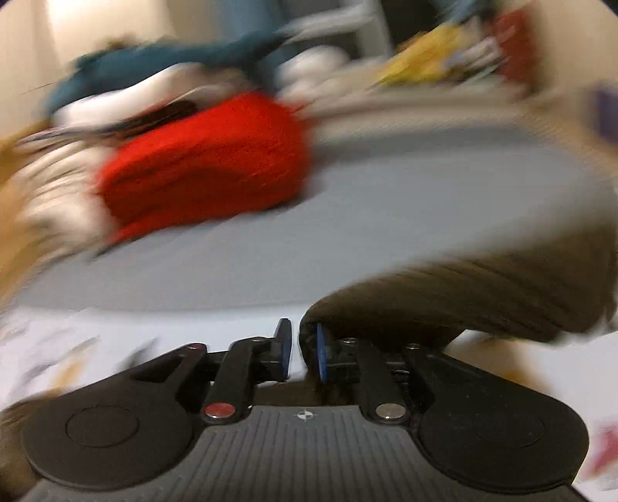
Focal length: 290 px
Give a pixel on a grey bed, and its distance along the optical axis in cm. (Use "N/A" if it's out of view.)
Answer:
347,216, 50.7 centimeters
